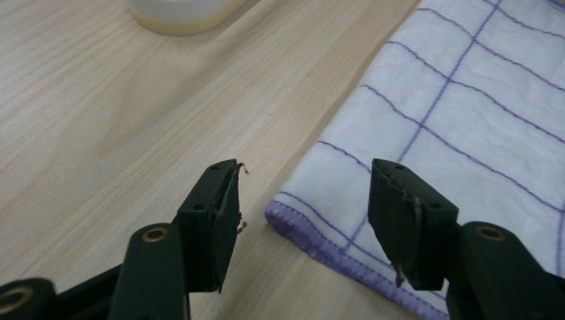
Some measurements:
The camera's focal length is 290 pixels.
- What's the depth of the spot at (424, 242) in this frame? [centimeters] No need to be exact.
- 7 cm
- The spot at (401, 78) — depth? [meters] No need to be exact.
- 0.17 m
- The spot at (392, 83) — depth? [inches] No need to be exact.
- 7 in
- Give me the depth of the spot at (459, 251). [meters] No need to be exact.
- 0.07 m
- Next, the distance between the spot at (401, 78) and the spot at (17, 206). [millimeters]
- 202 mm
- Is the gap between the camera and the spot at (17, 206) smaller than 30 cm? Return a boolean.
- True
